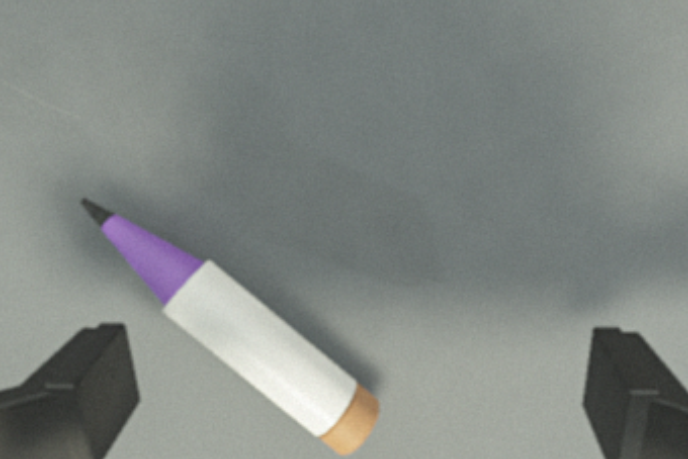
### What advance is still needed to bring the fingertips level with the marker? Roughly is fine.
1 cm

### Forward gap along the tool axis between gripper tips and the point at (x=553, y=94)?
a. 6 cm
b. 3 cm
b

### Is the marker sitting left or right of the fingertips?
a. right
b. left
b

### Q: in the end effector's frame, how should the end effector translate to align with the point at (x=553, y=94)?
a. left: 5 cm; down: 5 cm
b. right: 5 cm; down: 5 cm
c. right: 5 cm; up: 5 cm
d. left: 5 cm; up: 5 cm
c

